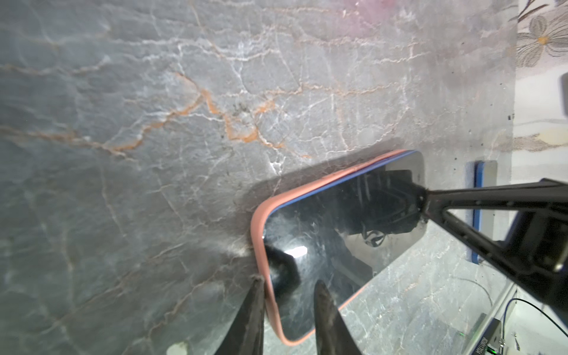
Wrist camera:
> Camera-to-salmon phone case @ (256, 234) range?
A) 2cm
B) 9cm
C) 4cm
B
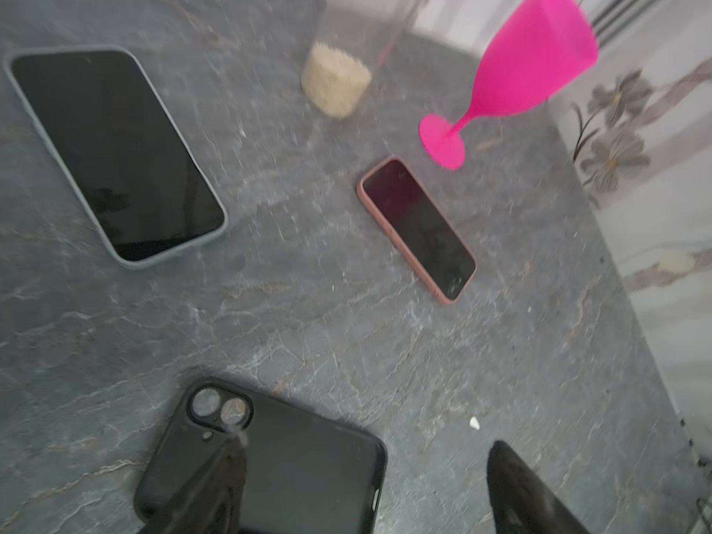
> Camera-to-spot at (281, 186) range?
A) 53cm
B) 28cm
B
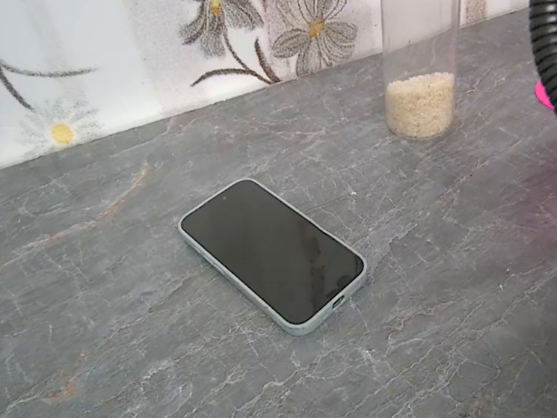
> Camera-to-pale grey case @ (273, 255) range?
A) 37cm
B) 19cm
A
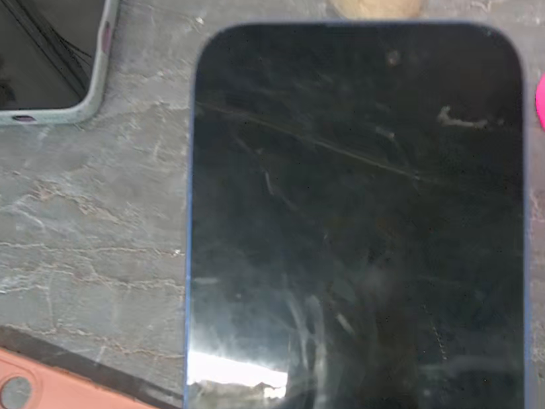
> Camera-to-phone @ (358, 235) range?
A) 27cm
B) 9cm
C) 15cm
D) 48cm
B
